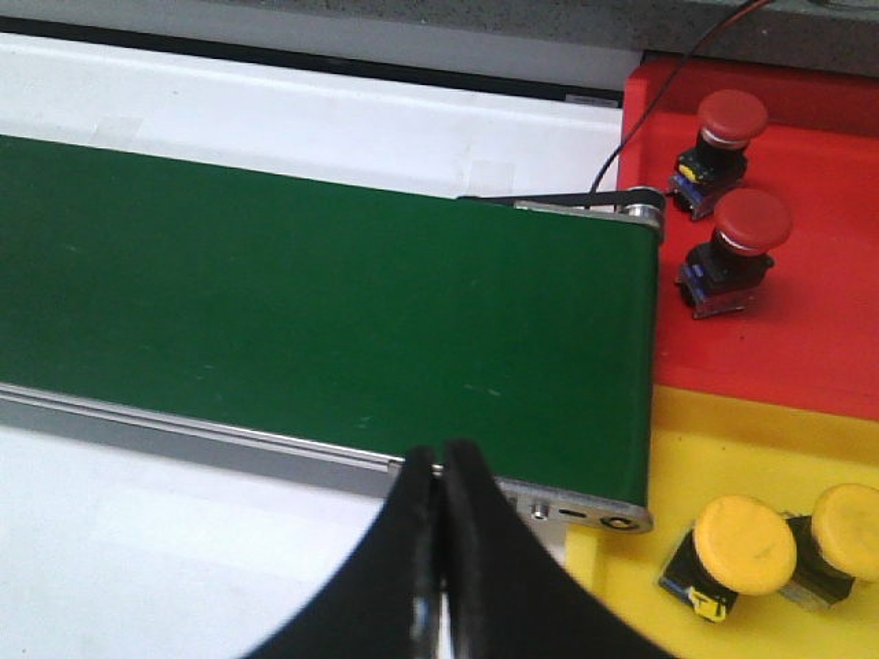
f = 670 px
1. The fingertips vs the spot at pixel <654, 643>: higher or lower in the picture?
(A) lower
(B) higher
(B) higher
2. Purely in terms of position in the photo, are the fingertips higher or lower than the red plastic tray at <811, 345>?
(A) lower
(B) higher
(A) lower
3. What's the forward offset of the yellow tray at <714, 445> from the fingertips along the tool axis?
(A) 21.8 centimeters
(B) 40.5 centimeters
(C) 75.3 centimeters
(A) 21.8 centimeters
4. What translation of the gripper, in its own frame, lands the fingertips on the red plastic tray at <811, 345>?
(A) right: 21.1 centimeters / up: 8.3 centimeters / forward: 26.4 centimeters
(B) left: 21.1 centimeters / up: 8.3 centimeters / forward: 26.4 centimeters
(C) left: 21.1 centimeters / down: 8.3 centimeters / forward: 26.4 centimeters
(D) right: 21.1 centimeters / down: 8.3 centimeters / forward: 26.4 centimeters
(D) right: 21.1 centimeters / down: 8.3 centimeters / forward: 26.4 centimeters
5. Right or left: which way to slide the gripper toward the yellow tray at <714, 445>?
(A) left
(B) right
(B) right
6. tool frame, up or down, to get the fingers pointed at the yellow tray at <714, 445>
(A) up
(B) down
(B) down
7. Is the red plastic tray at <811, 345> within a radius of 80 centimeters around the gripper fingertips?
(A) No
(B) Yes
(B) Yes
